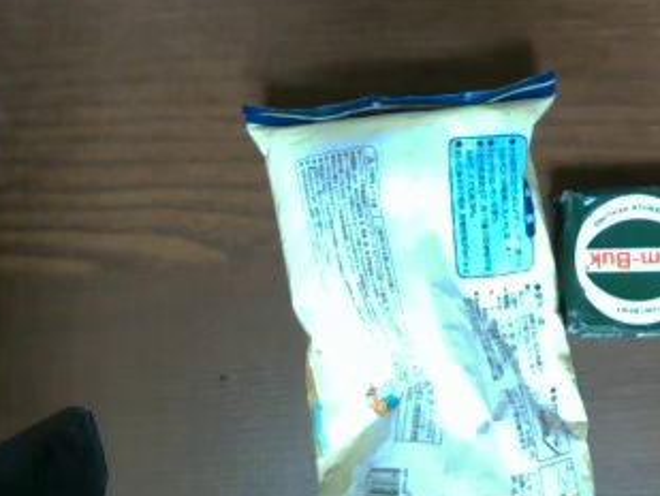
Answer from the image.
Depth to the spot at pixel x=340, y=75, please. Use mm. 329 mm
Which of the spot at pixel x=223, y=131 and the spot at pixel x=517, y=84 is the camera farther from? the spot at pixel x=223, y=131
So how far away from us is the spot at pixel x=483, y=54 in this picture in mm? 320 mm
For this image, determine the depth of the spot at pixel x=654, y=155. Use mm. 306 mm
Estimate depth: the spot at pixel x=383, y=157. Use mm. 283 mm
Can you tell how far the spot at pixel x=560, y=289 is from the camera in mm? 294 mm
